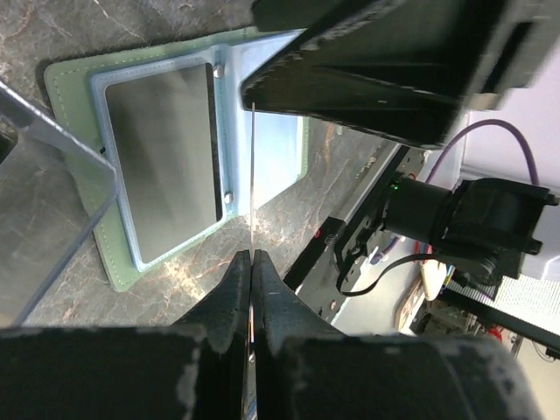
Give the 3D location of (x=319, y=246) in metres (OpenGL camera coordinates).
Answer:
(0.037, -0.034, -0.361)

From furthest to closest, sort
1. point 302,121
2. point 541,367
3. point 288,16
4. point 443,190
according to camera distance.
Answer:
point 541,367
point 443,190
point 302,121
point 288,16

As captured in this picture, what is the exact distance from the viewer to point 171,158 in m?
0.175

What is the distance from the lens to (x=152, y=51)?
0.509 ft

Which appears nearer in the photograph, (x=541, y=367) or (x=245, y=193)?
(x=245, y=193)

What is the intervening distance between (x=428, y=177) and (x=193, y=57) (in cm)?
45.4

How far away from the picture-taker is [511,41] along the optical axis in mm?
124

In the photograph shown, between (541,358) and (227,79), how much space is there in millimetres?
4655

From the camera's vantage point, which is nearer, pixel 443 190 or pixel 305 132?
pixel 305 132

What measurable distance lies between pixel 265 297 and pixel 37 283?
4.29 inches

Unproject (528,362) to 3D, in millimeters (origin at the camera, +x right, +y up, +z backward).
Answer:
(2424, -1492, -3810)

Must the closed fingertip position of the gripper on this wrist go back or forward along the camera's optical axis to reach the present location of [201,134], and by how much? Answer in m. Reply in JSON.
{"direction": "forward", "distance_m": 0.034}

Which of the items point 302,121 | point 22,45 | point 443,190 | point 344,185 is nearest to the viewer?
point 22,45

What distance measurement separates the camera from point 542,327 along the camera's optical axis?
3.591m

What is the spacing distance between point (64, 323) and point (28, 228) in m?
0.051

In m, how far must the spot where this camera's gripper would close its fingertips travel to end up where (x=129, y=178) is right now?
0.067

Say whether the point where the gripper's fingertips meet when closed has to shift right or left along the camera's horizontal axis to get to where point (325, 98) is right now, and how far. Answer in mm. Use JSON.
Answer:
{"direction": "right", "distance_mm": 29}

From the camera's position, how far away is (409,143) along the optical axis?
0.146m

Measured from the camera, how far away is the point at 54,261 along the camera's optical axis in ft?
0.493

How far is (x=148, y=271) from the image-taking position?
0.194 meters

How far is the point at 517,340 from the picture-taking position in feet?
12.788

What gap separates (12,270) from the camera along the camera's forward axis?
0.452 ft

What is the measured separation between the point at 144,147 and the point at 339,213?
23.4 cm

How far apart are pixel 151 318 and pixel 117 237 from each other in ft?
0.196

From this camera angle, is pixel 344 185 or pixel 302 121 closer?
pixel 302 121

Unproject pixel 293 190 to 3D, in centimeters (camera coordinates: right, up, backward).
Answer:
(1.0, 1.5, -28.4)

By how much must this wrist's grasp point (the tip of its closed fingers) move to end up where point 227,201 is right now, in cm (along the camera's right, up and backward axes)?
(-2.1, 2.4, -7.5)
